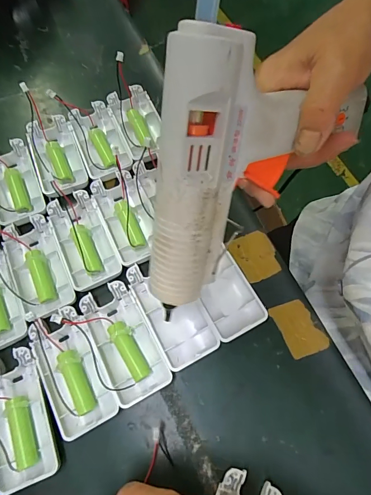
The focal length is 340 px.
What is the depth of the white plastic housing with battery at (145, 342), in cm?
27.5
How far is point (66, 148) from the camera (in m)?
0.333
